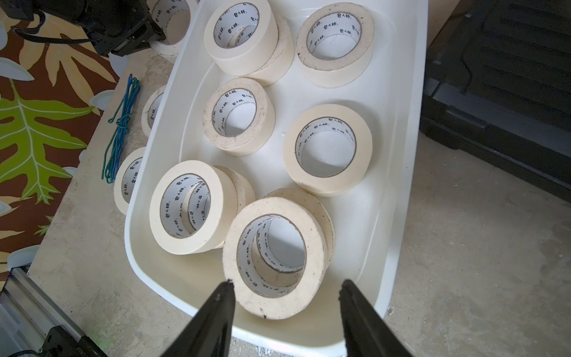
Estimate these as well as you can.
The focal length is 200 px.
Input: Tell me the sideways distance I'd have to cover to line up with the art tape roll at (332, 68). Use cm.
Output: Right by 6.6 centimetres
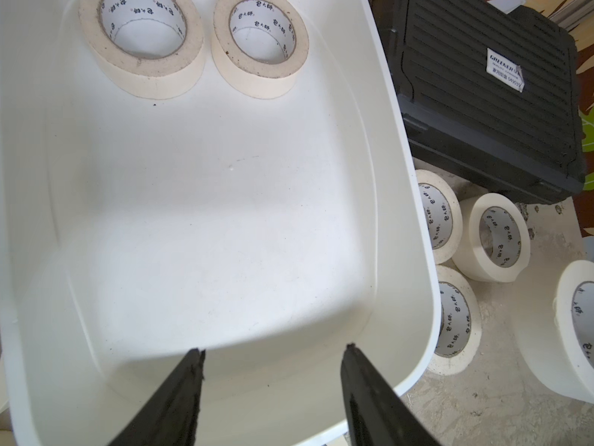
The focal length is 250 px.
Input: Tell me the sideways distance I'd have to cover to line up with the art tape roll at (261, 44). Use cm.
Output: Left by 2.0 centimetres
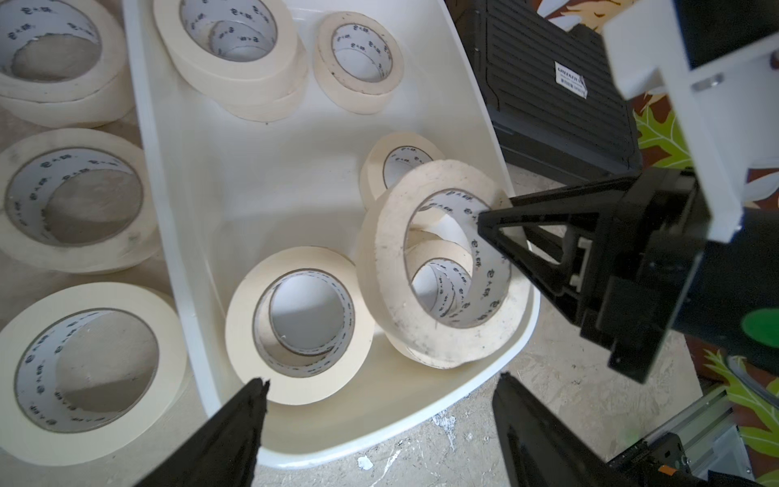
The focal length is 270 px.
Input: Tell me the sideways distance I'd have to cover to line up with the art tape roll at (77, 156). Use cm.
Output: Left by 26.3 centimetres
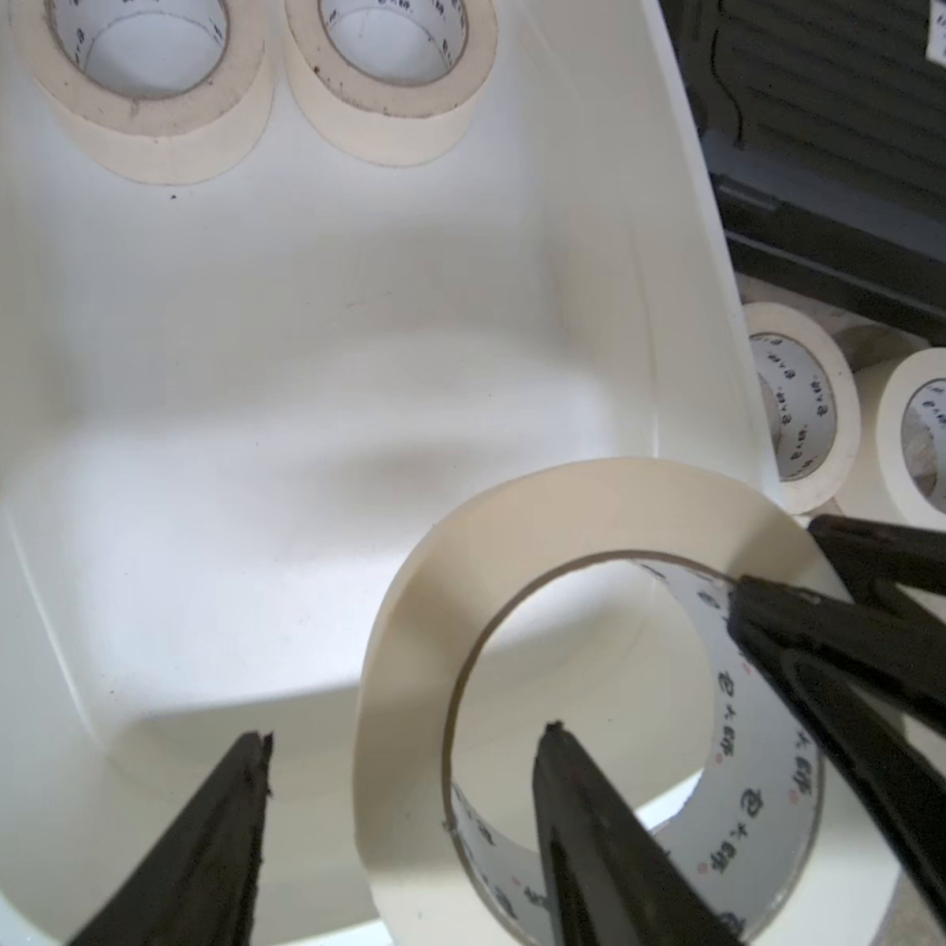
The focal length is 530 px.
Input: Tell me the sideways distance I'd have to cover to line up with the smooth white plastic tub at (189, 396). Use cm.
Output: Left by 11.4 centimetres
